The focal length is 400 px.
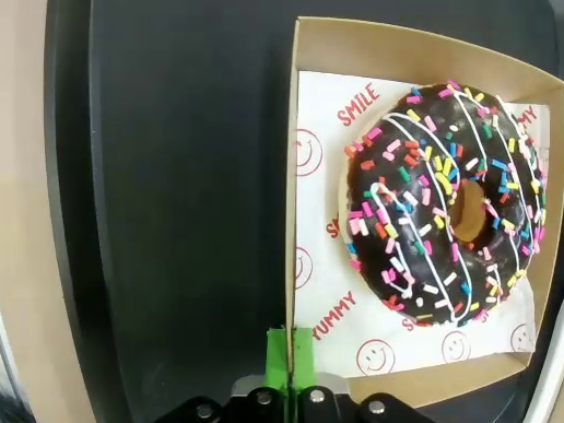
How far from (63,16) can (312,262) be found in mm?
139

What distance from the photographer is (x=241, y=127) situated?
15.1 cm

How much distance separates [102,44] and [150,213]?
70 mm

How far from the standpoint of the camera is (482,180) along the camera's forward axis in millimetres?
140

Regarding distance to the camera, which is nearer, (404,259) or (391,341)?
(404,259)

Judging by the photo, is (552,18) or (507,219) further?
(552,18)

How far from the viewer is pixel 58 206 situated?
13.3cm

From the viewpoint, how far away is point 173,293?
0.511 ft

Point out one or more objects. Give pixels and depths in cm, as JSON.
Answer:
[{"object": "black tray", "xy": [176, 181], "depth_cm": 14.9}]

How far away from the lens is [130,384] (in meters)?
0.157

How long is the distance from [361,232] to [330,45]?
0.067 meters

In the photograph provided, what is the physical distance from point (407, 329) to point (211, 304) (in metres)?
0.086

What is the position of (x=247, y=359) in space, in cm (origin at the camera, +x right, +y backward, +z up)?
(-1.5, -16.8, -6.6)

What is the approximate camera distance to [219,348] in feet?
0.539

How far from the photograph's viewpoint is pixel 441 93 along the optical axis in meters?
0.134

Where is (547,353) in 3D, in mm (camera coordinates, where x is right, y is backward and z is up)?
(173, -204, -90)

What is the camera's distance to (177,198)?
150 mm
